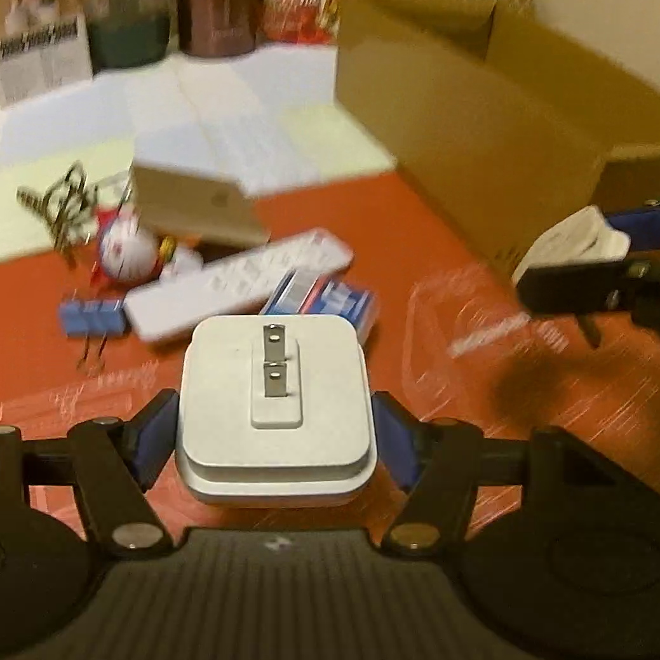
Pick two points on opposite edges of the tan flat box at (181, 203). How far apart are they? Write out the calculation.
Real size: about 8.8 cm
Opposite edges: (134, 193), (260, 220)
Apparent size = sqrt((260 - 134)^2 + (220 - 193)^2) = 129 px
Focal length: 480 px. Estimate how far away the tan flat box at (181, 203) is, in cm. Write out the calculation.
Distance = focal length * real size / apparent size = 480 * 8.8 / 129 = 32.7 cm
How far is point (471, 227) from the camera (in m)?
0.326
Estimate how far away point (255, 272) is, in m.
0.293
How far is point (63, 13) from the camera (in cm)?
46.8
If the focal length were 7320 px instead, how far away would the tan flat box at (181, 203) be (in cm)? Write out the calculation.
Distance = focal length * real size / apparent size = 7320 * 8.8 / 129 = 499.3 cm
